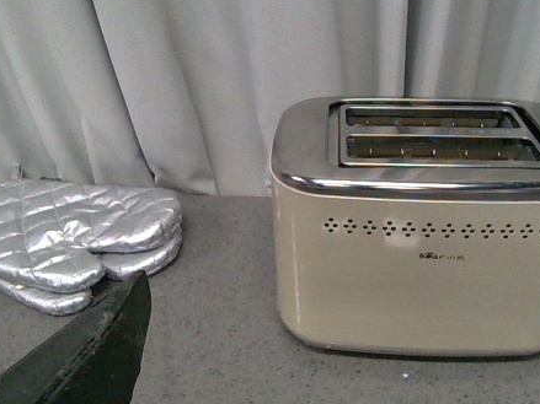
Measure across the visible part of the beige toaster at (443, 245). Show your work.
Actual span ≈ 21.7 cm
Edge pixels: (441, 355), (447, 100)
Span in pixels = sqrt((447 - 441)^2 + (355 - 100)^2) = 255 px
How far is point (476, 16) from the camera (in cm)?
54.1
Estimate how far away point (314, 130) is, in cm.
38.8
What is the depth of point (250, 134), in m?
0.609
